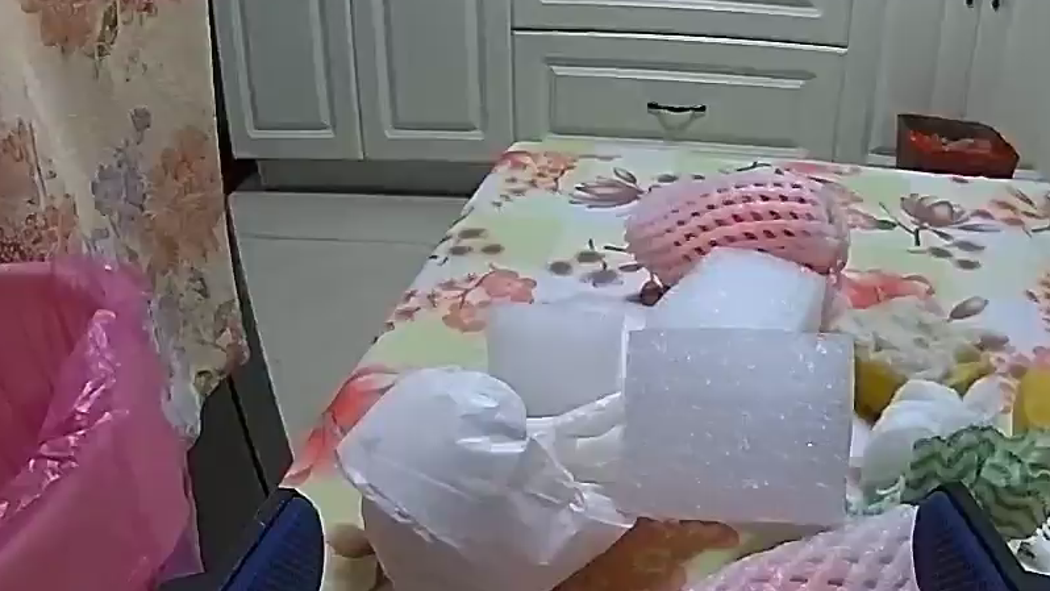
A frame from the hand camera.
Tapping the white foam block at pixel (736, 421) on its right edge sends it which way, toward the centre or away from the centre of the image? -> toward the centre
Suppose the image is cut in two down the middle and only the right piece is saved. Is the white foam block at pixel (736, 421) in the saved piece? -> yes
